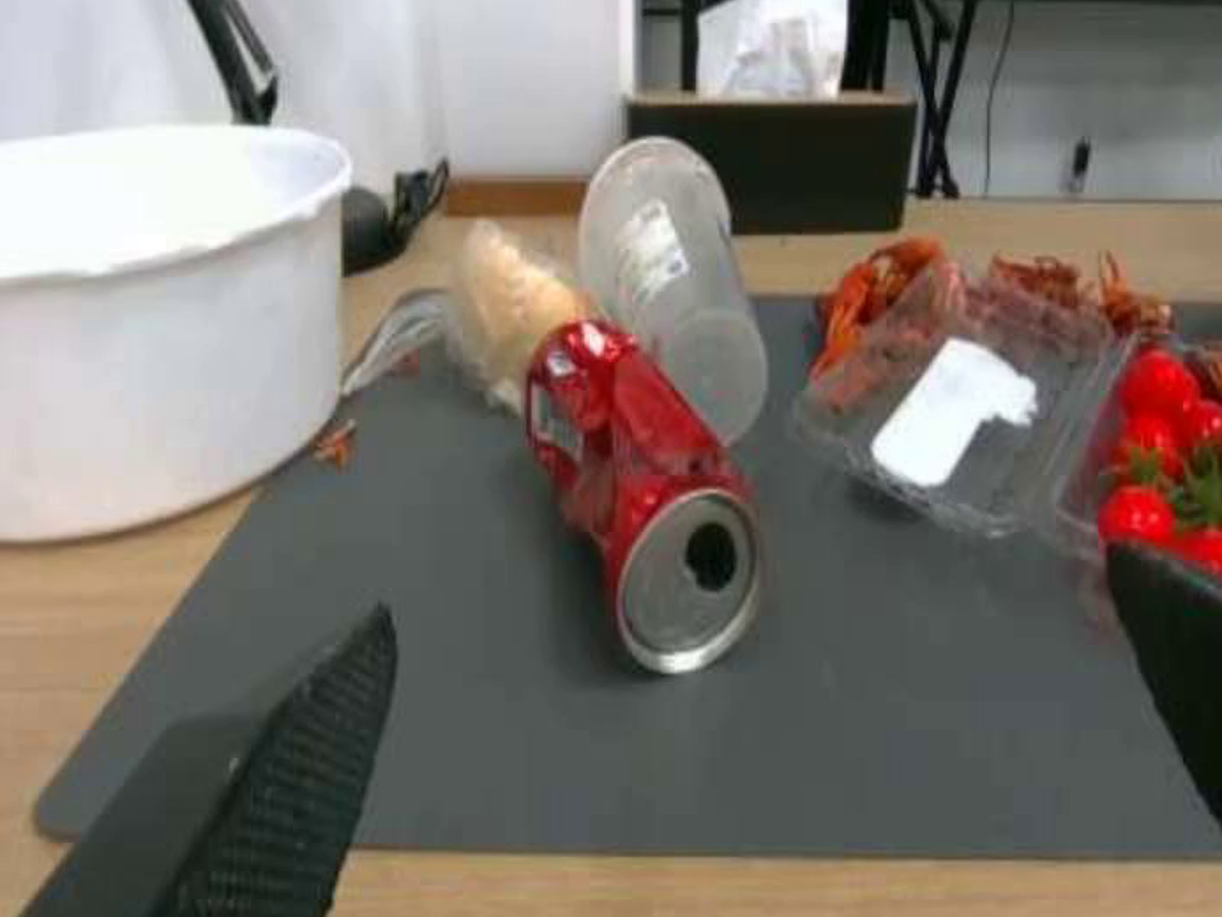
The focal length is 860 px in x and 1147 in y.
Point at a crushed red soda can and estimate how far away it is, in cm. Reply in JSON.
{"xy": [641, 476], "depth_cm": 27.6}
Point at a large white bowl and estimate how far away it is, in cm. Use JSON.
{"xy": [83, 325], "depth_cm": 31.1}
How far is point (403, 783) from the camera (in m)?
0.255
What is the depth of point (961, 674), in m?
0.291
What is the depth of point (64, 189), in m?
0.462
